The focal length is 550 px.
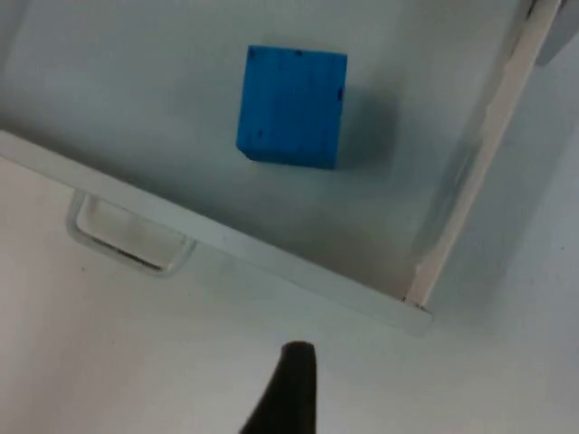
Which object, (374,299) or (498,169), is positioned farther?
(498,169)

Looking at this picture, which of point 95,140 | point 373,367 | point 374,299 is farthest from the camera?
point 95,140

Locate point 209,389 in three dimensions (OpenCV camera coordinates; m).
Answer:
(-0.045, 0.088, 0.312)

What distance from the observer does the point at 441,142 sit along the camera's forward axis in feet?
1.068

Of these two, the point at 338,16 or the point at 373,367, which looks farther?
the point at 338,16

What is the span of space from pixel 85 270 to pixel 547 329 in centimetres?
26.5

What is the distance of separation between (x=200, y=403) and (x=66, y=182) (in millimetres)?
141

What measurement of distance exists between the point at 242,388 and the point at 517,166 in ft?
0.665

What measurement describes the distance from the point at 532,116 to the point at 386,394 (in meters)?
0.182

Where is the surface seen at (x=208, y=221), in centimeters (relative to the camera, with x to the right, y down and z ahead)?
(-3.8, -0.5, 26.2)

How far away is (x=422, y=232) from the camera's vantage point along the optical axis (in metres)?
0.319

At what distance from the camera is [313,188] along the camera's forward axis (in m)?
0.325

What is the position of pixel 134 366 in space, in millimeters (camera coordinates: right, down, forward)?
(-88, 76, 316)

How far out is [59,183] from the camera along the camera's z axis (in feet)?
1.089

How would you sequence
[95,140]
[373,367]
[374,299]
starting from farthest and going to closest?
[95,140] > [373,367] > [374,299]

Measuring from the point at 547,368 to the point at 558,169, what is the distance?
0.113m

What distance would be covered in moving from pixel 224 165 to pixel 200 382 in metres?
0.126

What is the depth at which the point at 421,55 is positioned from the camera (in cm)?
33.3

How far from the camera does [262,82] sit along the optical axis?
27.0 cm

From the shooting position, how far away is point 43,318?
12.66 inches

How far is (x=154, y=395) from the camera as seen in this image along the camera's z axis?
0.313 metres

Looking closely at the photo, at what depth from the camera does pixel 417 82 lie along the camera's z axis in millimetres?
331

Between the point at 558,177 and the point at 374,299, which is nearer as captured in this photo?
the point at 374,299
